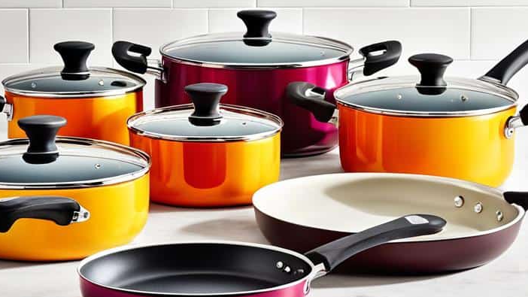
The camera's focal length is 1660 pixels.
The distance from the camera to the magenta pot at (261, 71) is 2.11 m.
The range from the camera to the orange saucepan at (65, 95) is 2.04 m.
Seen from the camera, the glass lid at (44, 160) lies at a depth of 1.74 m.
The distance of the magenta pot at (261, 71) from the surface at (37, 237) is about 0.52 m.
